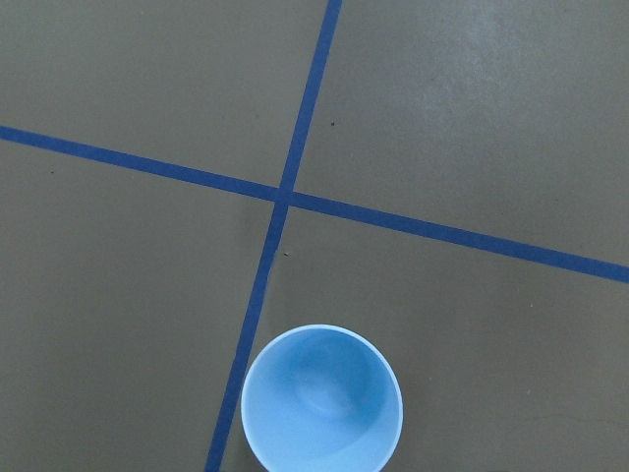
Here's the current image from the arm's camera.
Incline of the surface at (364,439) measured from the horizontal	83 deg
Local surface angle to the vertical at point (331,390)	89 deg
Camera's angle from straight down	9 deg
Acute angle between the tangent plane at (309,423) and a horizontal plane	80 deg
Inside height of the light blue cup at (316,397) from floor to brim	8.0 cm
